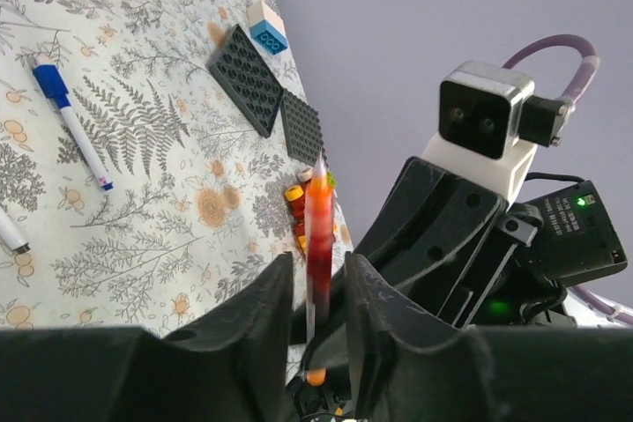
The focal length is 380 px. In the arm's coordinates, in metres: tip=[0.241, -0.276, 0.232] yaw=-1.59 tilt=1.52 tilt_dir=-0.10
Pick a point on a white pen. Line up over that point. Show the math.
White pen: pixel (47, 74)
Going straight down, the gripper lands at: (20, 340)
Offset right in the picture ≈ -0.069 m, after correcting for the viewing angle (in raw pixels, the point is right of the landing spot)
Offset up in the picture ≈ 0.183 m
Picture right, in the arm's axes = (cos(yaw), sin(yaw)) = (cos(-1.59), sin(-1.59)) = (-0.019, -1.000)
Picture up, in the arm's axes = (-sin(yaw), cos(yaw)) = (1.000, -0.019)
Move = offset right · picture right + offset up · picture up = -0.069 · (-0.019, -1.000) + 0.183 · (1.000, -0.019) = (0.184, 0.066) m
Goal = tip + move = (0.241, -0.276) + (0.184, 0.066) = (0.425, -0.210) m
Length of the move = √(0.184² + 0.066²) = 0.195 m
Lined up to begin with (within 0.02 m)? 0.195 ≥ 0.02, so no
